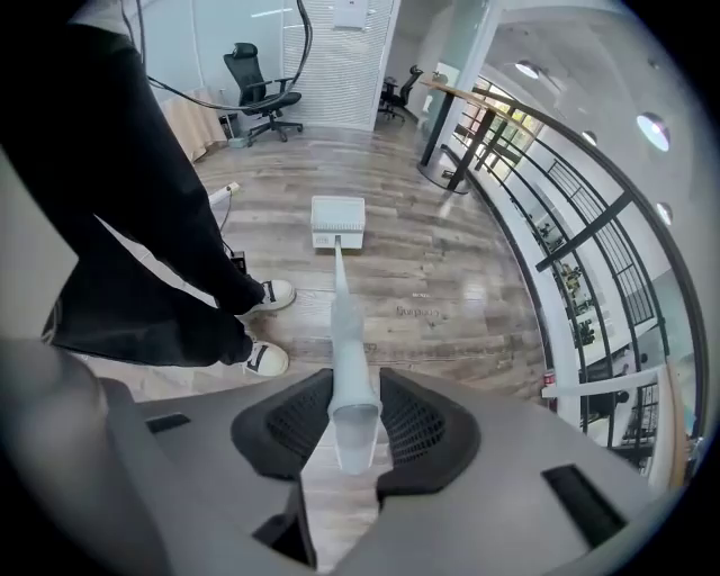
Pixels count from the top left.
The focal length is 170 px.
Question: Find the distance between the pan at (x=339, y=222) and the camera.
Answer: I'd estimate 70.5 cm.

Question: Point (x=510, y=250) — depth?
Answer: 104.9 cm from the camera.

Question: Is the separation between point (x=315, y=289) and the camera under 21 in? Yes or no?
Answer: No

